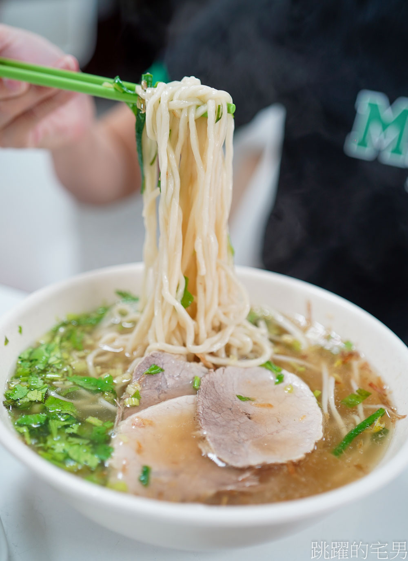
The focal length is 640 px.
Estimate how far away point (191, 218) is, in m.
0.349
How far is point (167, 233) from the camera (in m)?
0.344
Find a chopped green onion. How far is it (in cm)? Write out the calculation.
Pixel: (357, 431)
Edges: (333, 453), (382, 408)
Span in the image = sqrt((382 - 333)^2 + (453 - 408)^2) = 67 px
Real span ≈ 3.3 cm
Distance from the camera = focal length * real span / span in the image = 640 * 3.3 / 67 = 31.5 cm
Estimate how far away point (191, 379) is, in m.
0.335
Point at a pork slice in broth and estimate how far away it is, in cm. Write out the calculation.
Pixel: (169, 456)
Edges: (116, 432), (245, 489)
Span in the image = sqrt((245 - 116)^2 + (489 - 432)^2) = 141 px
Real span ≈ 6.2 cm
Distance from the camera = focal length * real span / span in the image = 640 * 6.2 / 141 = 28.1 cm
